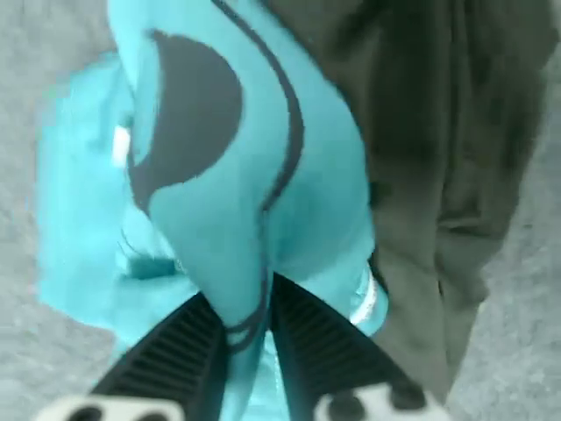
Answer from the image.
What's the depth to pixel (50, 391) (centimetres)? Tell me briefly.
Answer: Relative to the camera, pixel (50, 391) sits at a depth of 23.0cm.
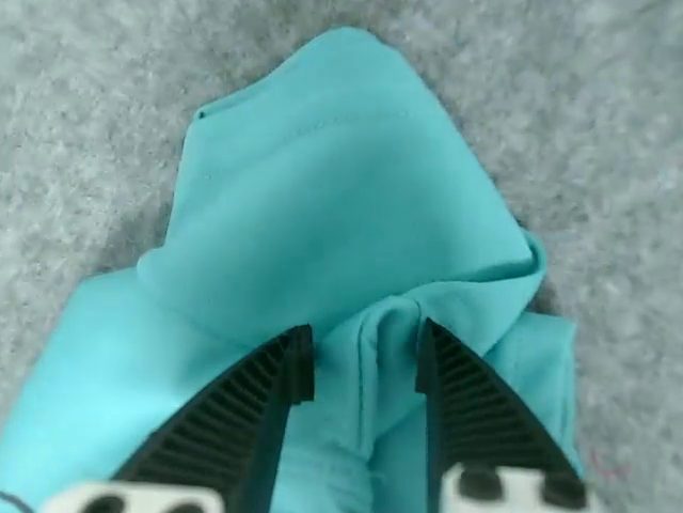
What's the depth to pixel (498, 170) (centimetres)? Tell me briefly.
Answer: Relative to the camera, pixel (498, 170) sits at a depth of 13.1cm.
